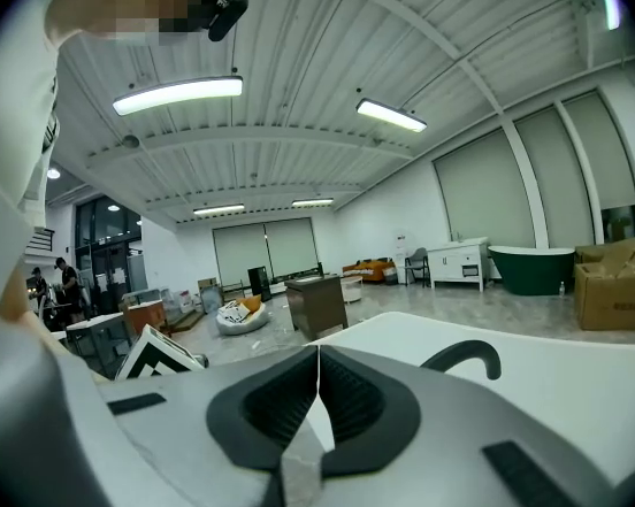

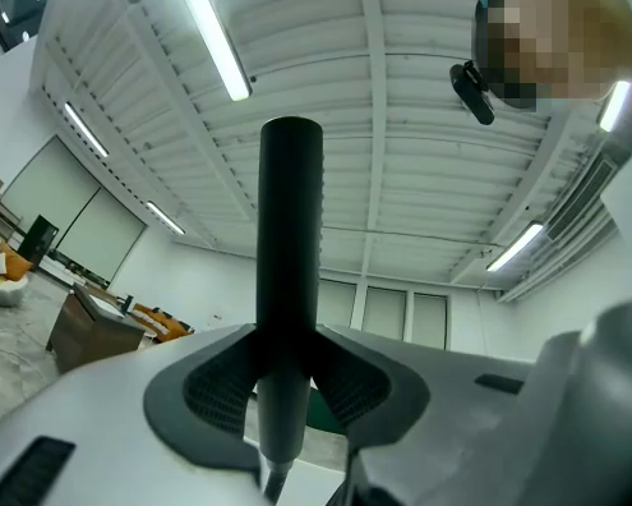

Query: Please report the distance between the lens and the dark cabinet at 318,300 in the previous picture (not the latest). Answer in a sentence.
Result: The camera's distance to the dark cabinet at 318,300 in the previous picture (not the latest) comes out to 181 cm.
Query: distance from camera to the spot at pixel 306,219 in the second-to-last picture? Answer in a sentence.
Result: The distance between the lens and the spot at pixel 306,219 in the second-to-last picture is 590 cm.
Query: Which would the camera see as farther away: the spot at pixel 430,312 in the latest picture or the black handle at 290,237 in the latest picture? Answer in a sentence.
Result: Comparing how far the spot at pixel 430,312 in the latest picture and the black handle at 290,237 in the latest picture are from the camera, the farther is the spot at pixel 430,312 in the latest picture.
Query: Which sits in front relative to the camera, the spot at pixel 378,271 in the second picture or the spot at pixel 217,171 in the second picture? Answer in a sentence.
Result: Comparing the spot at pixel 378,271 in the second picture with the spot at pixel 217,171 in the second picture, the nearer to the camera is the spot at pixel 217,171 in the second picture.
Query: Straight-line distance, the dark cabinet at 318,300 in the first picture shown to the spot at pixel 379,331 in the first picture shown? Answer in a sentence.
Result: A string stretched from the dark cabinet at 318,300 in the first picture shown to the spot at pixel 379,331 in the first picture shown would measure 96 cm.
